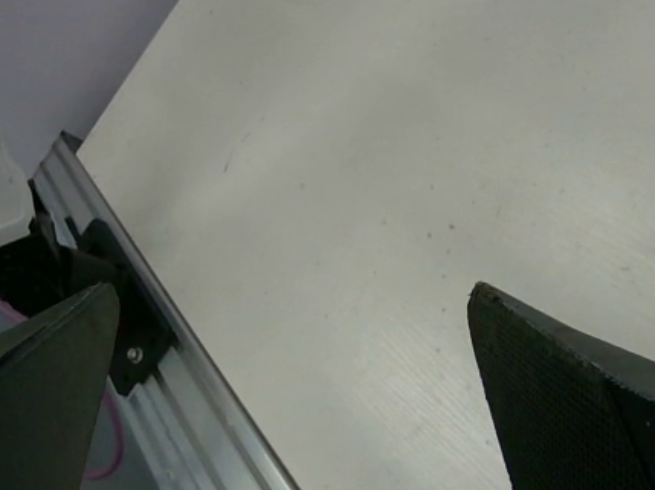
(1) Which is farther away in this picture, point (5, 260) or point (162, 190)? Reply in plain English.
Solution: Point (162, 190), I'd say.
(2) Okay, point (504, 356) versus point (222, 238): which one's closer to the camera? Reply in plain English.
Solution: Point (504, 356) is closer.
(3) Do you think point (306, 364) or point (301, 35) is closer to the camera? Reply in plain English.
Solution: Going with point (306, 364).
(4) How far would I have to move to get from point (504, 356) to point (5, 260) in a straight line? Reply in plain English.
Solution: They're about 16.7 inches apart.
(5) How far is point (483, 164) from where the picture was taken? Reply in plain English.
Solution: Roughly 15.0 inches from the viewpoint.
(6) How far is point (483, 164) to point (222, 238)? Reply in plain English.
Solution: Close to 9.0 inches.
